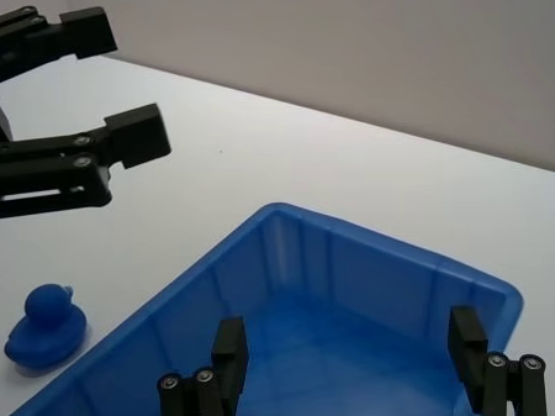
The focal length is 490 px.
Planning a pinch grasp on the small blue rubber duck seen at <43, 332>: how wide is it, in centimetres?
About 4.2 centimetres.
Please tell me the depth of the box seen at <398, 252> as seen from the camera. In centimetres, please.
The camera is 29.8 centimetres from the box seen at <398, 252>.
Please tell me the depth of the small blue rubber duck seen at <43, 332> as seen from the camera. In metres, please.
It's about 0.315 metres away.
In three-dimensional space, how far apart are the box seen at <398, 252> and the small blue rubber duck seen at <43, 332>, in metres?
They're about 0.236 metres apart.
